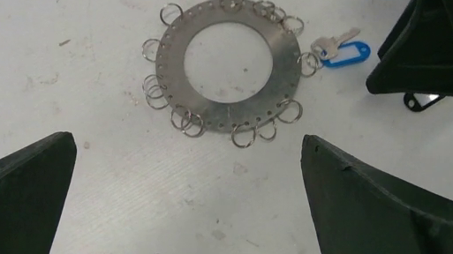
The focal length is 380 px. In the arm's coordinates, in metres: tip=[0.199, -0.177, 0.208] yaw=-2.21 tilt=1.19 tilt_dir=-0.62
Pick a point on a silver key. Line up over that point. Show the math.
Silver key: pixel (325, 44)
Going straight down, the gripper lands at: (203, 182)
Offset right in the image ≈ 0.118 m
Offset up in the image ≈ 0.133 m
Image right, in the arm's axes = (cos(yaw), sin(yaw)) = (cos(-2.21), sin(-2.21)) = (-0.597, -0.803)
Image up, in the arm's axes = (-sin(yaw), cos(yaw)) = (0.803, -0.597)
Move = offset right × image right + offset up × image up = 0.118 × (-0.597, -0.803) + 0.133 × (0.803, -0.597) = (0.036, -0.174) m
Target = tip + move = (0.199, -0.177) + (0.036, -0.174) = (0.235, -0.351) m
Length of the move = √(0.036² + (-0.174)²) = 0.178 m
Lined up to begin with (within 0.02 m)? 0.178 ≥ 0.02, so no
